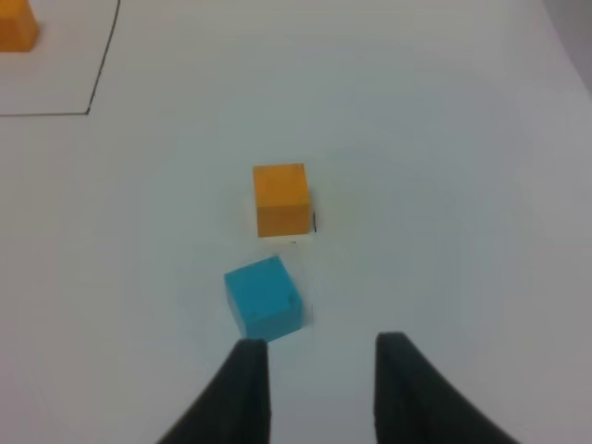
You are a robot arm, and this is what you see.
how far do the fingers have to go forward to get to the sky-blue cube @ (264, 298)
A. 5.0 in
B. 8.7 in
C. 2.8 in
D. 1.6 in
B
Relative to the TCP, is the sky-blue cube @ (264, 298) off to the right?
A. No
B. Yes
A
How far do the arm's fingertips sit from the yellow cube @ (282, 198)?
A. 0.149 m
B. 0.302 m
B
